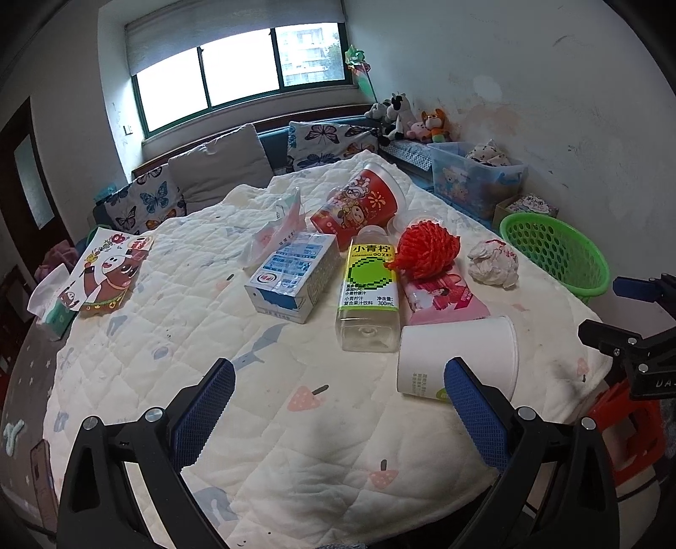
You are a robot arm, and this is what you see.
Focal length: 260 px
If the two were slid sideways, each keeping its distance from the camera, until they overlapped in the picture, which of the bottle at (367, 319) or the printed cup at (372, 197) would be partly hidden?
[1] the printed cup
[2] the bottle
1
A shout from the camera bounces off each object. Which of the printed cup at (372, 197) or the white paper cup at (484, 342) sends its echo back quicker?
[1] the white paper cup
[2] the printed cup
1
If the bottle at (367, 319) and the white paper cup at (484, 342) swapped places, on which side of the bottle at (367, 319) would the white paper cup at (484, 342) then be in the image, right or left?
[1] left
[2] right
1
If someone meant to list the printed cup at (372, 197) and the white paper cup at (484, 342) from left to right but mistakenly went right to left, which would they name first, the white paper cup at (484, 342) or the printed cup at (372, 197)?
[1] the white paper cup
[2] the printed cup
1
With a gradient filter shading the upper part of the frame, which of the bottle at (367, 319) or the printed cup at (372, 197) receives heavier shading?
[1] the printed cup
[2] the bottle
1
